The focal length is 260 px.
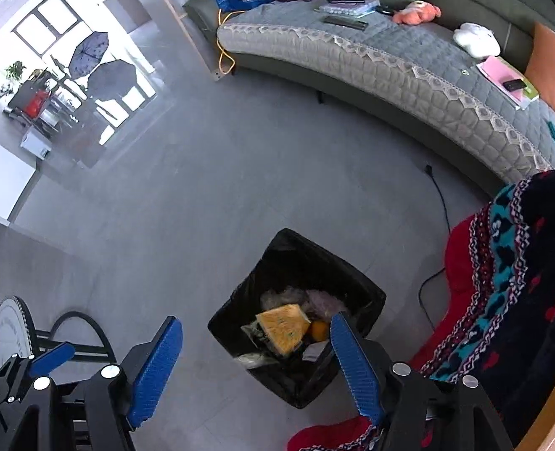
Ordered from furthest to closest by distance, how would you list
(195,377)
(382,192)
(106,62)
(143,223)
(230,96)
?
(106,62) > (230,96) > (143,223) > (382,192) > (195,377)

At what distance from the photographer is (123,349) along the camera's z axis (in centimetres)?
85.8

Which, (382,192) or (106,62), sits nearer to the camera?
(382,192)

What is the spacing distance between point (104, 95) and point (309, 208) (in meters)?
2.73

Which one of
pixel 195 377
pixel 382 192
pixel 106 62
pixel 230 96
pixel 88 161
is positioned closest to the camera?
pixel 195 377

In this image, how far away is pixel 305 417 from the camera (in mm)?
625

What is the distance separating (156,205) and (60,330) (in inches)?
36.99

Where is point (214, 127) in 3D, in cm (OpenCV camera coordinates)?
(-31.4, -51.2, 123.9)

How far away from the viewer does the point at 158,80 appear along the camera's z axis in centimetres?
175.3

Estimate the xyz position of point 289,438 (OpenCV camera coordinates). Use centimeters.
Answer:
(5.3, 64.9, 60.1)

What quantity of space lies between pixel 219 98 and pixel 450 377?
154.6 centimetres

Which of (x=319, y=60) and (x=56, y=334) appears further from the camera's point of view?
(x=56, y=334)

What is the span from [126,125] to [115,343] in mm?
1513

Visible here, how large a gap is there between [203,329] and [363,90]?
0.98 metres

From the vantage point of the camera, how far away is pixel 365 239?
830 millimetres

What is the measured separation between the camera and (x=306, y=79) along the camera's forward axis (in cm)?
94.1

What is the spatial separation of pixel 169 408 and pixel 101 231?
96.9 cm

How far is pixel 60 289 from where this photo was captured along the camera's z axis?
1106 mm

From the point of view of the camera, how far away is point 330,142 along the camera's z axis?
102.2 centimetres

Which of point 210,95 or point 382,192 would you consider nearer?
point 382,192

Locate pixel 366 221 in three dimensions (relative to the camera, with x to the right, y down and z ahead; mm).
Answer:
(306, -17, 853)

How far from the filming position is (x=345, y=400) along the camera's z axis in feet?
2.04

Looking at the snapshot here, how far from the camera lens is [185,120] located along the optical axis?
134.3 centimetres
